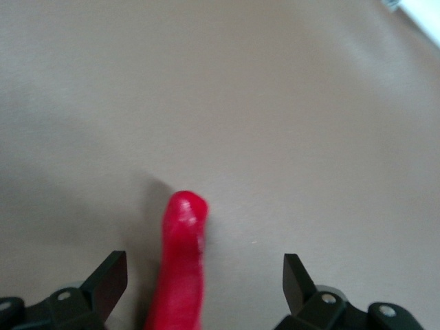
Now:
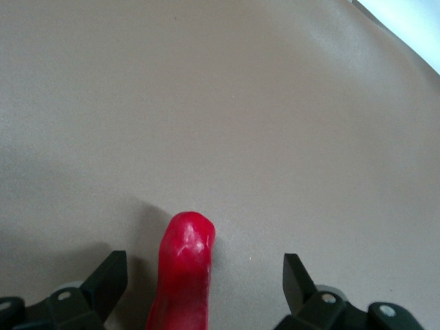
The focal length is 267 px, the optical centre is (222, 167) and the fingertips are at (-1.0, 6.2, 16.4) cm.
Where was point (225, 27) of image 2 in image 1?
[258, 28]
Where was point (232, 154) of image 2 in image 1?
[247, 147]
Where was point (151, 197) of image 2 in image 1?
[161, 174]
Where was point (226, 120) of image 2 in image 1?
[246, 115]
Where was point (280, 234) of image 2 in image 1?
[285, 225]
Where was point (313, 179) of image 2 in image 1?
[325, 179]
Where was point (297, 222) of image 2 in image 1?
[303, 217]
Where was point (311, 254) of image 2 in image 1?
[312, 249]
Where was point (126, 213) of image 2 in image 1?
[138, 186]
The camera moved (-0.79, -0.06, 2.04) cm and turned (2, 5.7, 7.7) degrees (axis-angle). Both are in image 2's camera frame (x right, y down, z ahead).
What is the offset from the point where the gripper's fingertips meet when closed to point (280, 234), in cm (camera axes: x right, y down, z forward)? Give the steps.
Same point in image 1: (285, 225)
Lens distortion: small
Corrected for the turn = (285, 225) rotated by (-2, -5.7, -7.7) degrees = (266, 226)
Shift in x = 266 - 280 = -14 px
Pixels from centre = 266 - 222 = 44 px
Depth = (focal length × move right - pixels from centre × move ahead) / shift = (267 × (-0.79) - 44 × 2.04) / (-14) = (-210.93 - 89.76) / (-14) = -300.69 / (-14) = 21.5 cm
Right of the camera = (x - centre x) × depth / focal length = (280 - 222) × 21.5 / 267 = 4.7 cm
Down from the camera = (y - centre y) × depth / focal length = (234 - 167) × 21.5 / 267 = 5.4 cm
From the fingertips = (right, down, depth) - fingertips = (4.7, 5.4, 21.5) - (-1.0, 6.2, 16.4) = (5.7, -0.8, 5.1) cm
Between the fingers? no
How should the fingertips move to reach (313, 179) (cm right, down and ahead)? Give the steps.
Same point in image 1: (325, 179)
Lens distortion: small
Corrected for the turn = (325, 179) rotated by (-2, -5.7, -7.7) degrees = (297, 176)
Shift in x = 297 - 313 = -16 px
Pixels from centre = 297 - 222 = 75 px
Depth = (focal length × move right - pixels from centre × move ahead) / shift = (267 × (-0.79) - 75 × 2.04) / (-16) = (-210.93 - 153) / (-16) = -363.93 / (-16) = 22.7 cm
Right of the camera = (x - centre x) × depth / focal length = (313 - 222) × 22.7 / 267 = 7.7 cm
Down from the camera = (y - centre y) × depth / focal length = (179 - 167) × 22.7 / 267 = 1.0 cm
From the fingertips = (right, down, depth) - fingertips = (7.7, 1.0, 22.7) - (-1.0, 6.2, 16.4) = (8.7, -5.2, 6.3) cm
Between the fingers? no
